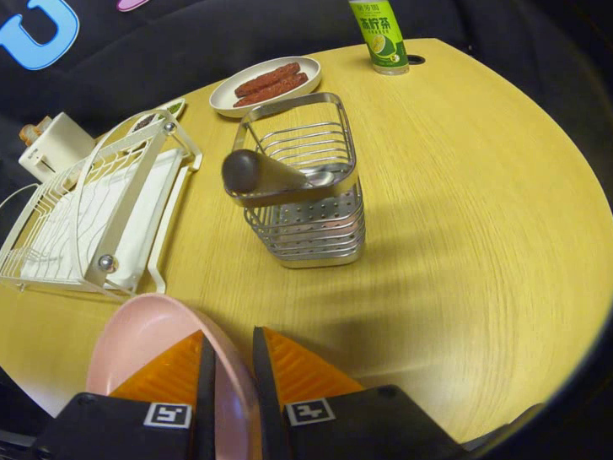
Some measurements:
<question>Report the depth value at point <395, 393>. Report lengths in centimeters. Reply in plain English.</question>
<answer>The z-distance from the camera to point <395, 393> is 7.7 centimeters.</answer>
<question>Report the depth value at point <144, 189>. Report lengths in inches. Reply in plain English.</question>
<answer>Point <144, 189> appears at a camera distance of 13.5 inches.</answer>
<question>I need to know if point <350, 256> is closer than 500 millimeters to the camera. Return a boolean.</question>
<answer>True</answer>
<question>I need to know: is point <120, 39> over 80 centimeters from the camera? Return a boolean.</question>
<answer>False</answer>
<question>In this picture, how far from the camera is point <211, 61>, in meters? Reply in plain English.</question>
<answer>From the viewpoint of this photo, point <211, 61> is 0.522 meters away.</answer>
